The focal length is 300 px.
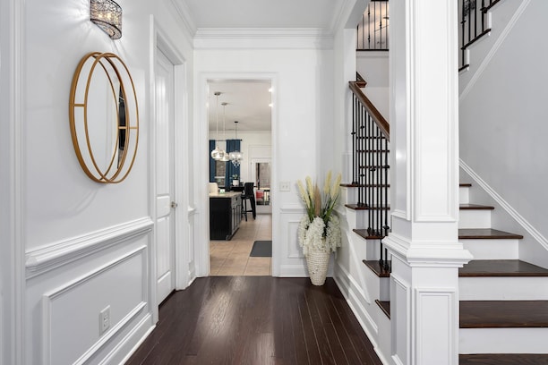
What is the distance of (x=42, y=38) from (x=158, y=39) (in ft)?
4.58

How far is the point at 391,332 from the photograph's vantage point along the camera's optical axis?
163 cm

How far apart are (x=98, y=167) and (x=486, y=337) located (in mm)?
2257

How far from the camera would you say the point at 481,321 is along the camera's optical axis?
156cm

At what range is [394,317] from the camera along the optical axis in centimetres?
160

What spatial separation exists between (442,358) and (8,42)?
2.19m

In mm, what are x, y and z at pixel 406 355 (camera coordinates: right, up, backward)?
(650, -852, -1449)

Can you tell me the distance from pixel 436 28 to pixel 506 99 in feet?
4.18

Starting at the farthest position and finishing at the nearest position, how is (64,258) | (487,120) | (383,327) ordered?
(487,120), (383,327), (64,258)

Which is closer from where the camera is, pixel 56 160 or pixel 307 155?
pixel 56 160

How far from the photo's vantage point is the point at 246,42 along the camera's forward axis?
344 centimetres

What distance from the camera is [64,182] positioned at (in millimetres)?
1366

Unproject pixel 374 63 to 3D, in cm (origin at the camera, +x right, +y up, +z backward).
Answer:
(138, 163, -407)

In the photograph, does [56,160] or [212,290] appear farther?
[212,290]

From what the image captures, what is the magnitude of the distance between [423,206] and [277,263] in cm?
232

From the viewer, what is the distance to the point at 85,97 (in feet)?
4.76

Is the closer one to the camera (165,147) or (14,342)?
(14,342)

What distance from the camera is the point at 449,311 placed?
4.46ft

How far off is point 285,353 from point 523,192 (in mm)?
1949

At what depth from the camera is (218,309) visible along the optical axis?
257 centimetres

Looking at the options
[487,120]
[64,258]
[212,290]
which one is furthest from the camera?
[212,290]

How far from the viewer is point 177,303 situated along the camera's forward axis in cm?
270

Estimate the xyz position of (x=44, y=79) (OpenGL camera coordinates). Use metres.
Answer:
(-0.96, 0.43, -1.25)
